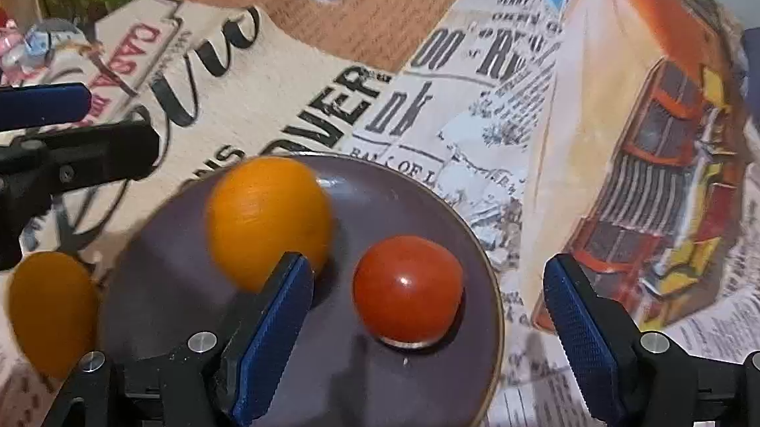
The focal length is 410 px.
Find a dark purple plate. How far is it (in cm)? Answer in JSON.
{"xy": [362, 422], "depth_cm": 14.3}
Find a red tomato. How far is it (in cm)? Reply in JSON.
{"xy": [406, 281], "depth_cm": 15.6}
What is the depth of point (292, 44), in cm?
33.7
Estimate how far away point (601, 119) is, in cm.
26.1
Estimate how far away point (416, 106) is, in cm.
28.9
